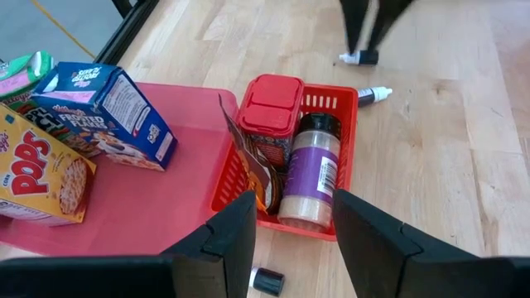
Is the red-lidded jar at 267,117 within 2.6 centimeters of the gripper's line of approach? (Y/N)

Y

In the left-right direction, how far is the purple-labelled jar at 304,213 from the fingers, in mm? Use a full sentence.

With respect to the gripper tips, the lateral displacement of the purple-labelled jar at 304,213 is 20 millimeters right.

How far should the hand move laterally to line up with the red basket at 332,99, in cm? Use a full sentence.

The left/right displacement of the red basket at 332,99 relative to the tool tip is 5.7 centimeters right.

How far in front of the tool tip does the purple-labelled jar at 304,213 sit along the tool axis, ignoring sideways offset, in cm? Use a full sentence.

In the gripper's forward direction, the gap from the tips to the purple-labelled jar at 304,213 measures 9.5 centimeters.

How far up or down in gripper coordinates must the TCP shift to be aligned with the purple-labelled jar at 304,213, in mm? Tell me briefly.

Move 69 millimeters down.

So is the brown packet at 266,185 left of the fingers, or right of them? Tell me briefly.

The brown packet at 266,185 lies to the gripper's left.

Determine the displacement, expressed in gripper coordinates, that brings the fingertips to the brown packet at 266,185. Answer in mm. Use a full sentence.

The gripper should go 11 millimeters left, 30 millimeters down and 71 millimeters forward.

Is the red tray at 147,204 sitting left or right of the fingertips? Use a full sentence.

The side of the gripper that the red tray at 147,204 is on is the left.

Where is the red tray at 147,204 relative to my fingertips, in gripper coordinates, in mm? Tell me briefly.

Move 143 millimeters left, 101 millimeters down and 163 millimeters forward.

